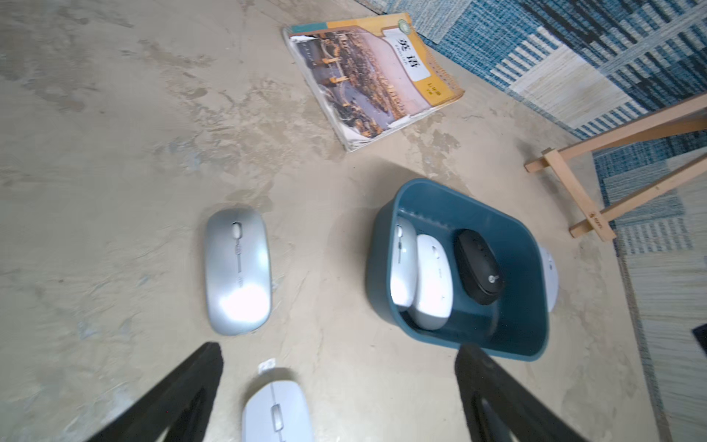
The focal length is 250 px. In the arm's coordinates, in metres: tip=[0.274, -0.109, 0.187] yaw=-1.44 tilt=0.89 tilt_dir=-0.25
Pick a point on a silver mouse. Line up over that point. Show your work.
Silver mouse: pixel (236, 260)
Where the gripper would land: (269, 326)
Error right in the image ≈ -0.037 m
Error up in the image ≈ 0.053 m
Image right, in the arm's axes = (cos(yaw), sin(yaw)) = (cos(-1.44), sin(-1.44)) = (0.130, -0.991)
Image up, in the arm's axes = (-sin(yaw), cos(yaw)) = (0.991, 0.130)
Move = error right × image right + error up × image up = -0.037 × (0.130, -0.991) + 0.053 × (0.991, 0.130) = (0.048, 0.044) m
Target = tip + move = (0.274, -0.109) + (0.048, 0.044) = (0.322, -0.065) m
Length of the move = √(0.048² + 0.044²) = 0.065 m
Lined up to begin with (within 0.02 m)? 0.065 ≥ 0.02, so no
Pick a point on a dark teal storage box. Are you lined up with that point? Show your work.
Dark teal storage box: pixel (506, 326)
Where the gripper would land: (269, 326)
Error right in the image ≈ 0.328 m
Error up in the image ≈ -0.009 m
Image right, in the arm's axes = (cos(yaw), sin(yaw)) = (cos(-1.44), sin(-1.44)) = (0.130, -0.991)
Image up, in the arm's axes = (-sin(yaw), cos(yaw)) = (0.991, 0.130)
Move = error right × image right + error up × image up = 0.328 × (0.130, -0.991) + (-0.009) × (0.991, 0.130) = (0.034, -0.326) m
Target = tip + move = (0.274, -0.109) + (0.034, -0.326) = (0.308, -0.435) m
Length of the move = √(0.034² + (-0.326)²) = 0.328 m
Lined up (within 0.02 m)? 0.328 ≥ 0.02, so no
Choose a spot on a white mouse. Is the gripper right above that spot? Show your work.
White mouse: pixel (431, 309)
Where the gripper would land: (269, 326)
Error right in the image ≈ 0.172 m
Error up in the image ≈ 0.014 m
Image right, in the arm's axes = (cos(yaw), sin(yaw)) = (cos(-1.44), sin(-1.44)) = (0.130, -0.991)
Image up, in the arm's axes = (-sin(yaw), cos(yaw)) = (0.991, 0.130)
Move = error right × image right + error up × image up = 0.172 × (0.130, -0.991) + 0.014 × (0.991, 0.130) = (0.036, -0.169) m
Target = tip + move = (0.274, -0.109) + (0.036, -0.169) = (0.310, -0.278) m
Length of the move = √(0.036² + (-0.169)²) = 0.173 m
Lined up (within 0.02 m)? 0.173 ≥ 0.02, so no
